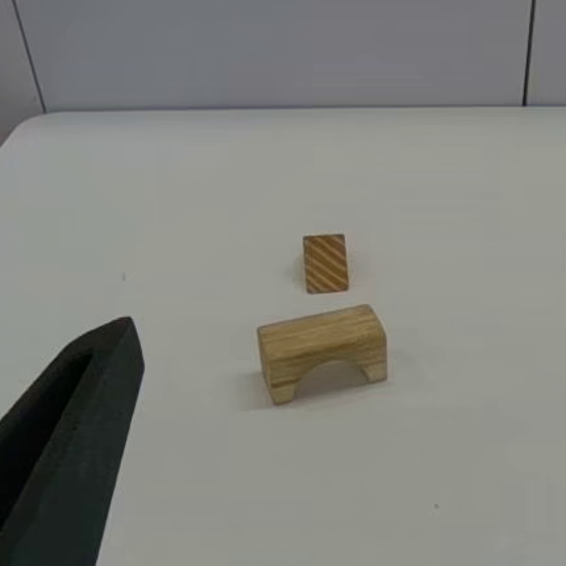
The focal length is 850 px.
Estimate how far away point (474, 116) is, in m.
0.685
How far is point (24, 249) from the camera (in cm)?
53.6
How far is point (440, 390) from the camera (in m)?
0.435
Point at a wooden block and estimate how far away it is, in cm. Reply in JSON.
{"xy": [336, 336], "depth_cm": 41.6}
